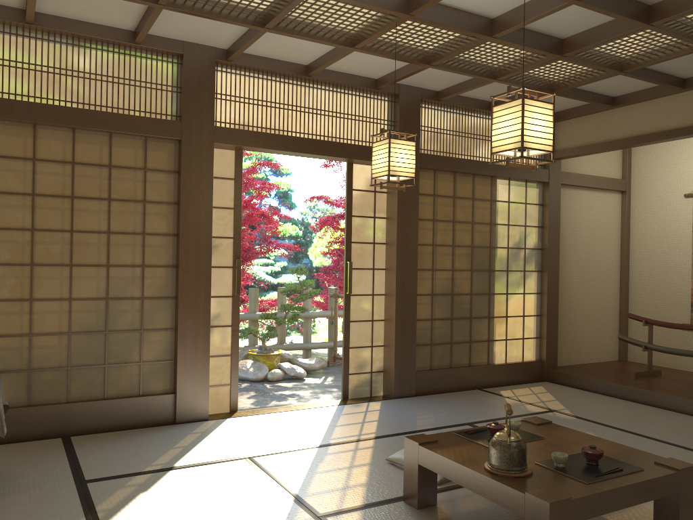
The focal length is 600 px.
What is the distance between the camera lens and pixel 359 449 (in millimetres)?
4118

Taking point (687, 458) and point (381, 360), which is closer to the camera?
point (687, 458)

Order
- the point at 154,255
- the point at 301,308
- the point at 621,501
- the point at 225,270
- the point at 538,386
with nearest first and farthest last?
the point at 621,501, the point at 154,255, the point at 225,270, the point at 538,386, the point at 301,308

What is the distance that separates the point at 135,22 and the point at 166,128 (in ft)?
2.53

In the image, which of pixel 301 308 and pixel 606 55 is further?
pixel 301 308

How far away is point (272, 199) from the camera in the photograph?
11.9m

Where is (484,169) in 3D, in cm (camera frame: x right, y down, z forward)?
(144, -94, 625)

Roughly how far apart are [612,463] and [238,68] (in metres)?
3.99

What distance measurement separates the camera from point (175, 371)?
4.73m

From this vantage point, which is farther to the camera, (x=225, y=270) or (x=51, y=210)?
(x=225, y=270)

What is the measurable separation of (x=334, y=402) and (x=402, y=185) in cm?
213

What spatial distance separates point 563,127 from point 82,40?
488 cm

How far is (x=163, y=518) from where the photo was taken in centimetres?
298

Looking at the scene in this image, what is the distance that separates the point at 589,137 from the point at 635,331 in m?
2.57

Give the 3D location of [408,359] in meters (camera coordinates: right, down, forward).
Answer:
(0.60, 0.95, 5.78)

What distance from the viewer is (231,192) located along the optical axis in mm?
5106

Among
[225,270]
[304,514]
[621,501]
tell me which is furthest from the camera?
[225,270]

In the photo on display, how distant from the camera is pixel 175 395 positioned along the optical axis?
4.71 metres

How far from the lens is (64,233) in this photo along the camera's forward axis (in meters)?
4.37

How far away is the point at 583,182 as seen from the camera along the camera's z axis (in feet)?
23.0

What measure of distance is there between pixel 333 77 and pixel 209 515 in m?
3.78

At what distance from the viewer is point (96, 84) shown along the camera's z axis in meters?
4.47

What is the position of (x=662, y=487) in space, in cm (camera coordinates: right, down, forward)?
(144, 104, 274)
